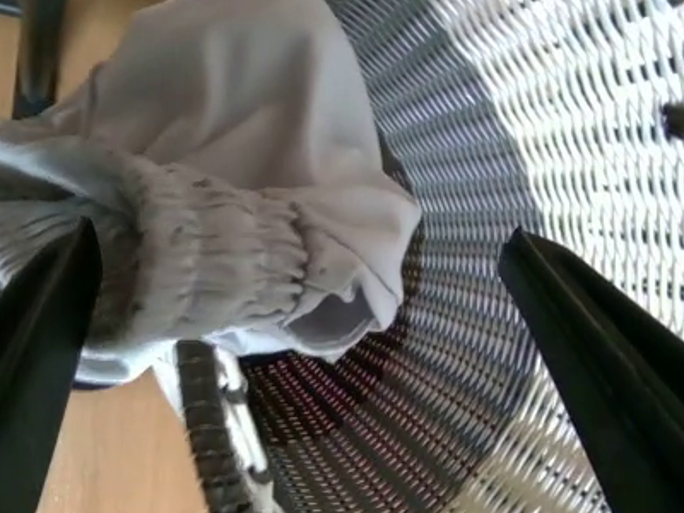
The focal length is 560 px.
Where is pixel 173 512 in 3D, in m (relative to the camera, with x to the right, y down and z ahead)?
(-0.214, 0.327, 0.676)

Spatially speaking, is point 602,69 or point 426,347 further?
point 426,347

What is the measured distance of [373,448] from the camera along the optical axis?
0.57m

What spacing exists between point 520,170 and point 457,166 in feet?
0.23

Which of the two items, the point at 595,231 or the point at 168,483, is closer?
the point at 595,231

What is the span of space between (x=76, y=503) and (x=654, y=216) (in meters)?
0.65

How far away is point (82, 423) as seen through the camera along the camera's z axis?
607 millimetres

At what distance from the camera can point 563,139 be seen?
1.422 feet

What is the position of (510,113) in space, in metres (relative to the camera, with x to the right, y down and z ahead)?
(0.131, -0.112, 0.460)

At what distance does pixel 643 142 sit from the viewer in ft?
1.25

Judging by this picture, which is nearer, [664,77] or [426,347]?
[664,77]

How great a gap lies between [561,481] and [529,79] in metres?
0.31

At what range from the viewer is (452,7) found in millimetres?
431

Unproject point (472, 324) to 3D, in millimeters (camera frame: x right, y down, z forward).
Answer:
(126, 67, 563)

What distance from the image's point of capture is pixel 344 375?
0.67 metres

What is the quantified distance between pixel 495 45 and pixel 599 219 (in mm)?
150

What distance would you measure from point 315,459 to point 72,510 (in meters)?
0.30

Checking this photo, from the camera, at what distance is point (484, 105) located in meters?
0.47

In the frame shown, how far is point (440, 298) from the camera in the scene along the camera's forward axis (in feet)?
1.99

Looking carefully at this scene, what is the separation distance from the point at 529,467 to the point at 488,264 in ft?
0.60

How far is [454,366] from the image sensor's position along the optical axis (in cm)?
57.1
